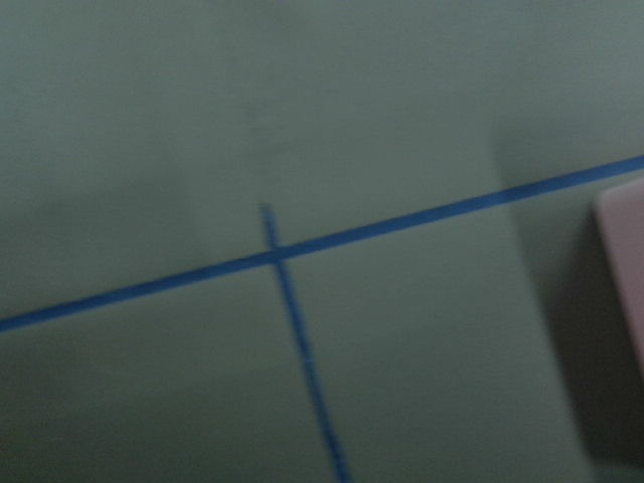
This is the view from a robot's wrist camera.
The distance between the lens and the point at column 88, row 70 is 36.1cm.
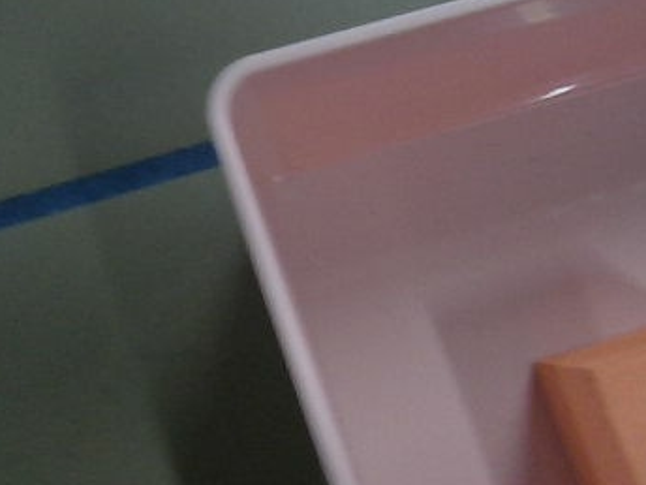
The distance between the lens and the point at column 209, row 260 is 31.3cm.
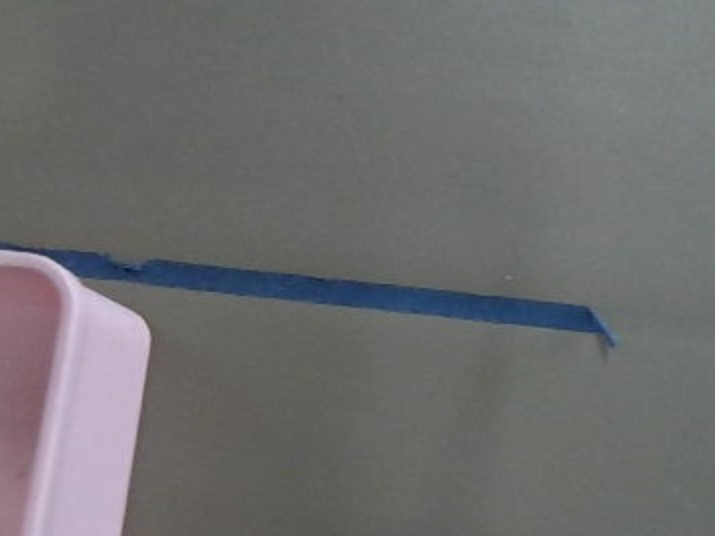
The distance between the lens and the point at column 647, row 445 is 33.9cm.
